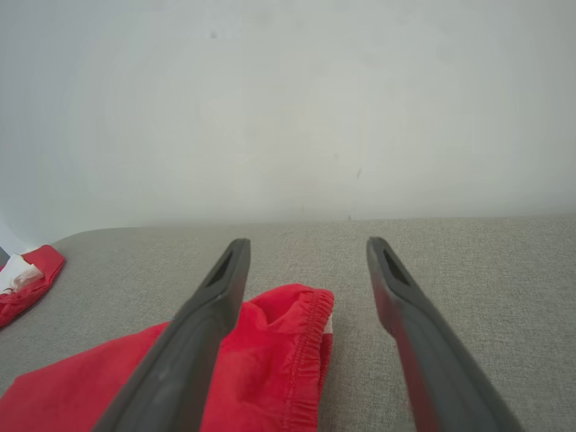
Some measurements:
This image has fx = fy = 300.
**Distance to the point at (480, 318) exceeds distance to the point at (410, 304) by how much?
A. 0.116 meters B. 0.045 meters C. 0.072 meters**
A. 0.116 meters

**Estimate the camera's range to the point at (282, 333).
A. 0.321 meters B. 0.111 meters C. 0.159 meters D. 0.225 meters**
C. 0.159 meters

**What is the depth value of the point at (443, 27)?
A. 0.150 meters B. 0.329 meters**
B. 0.329 meters

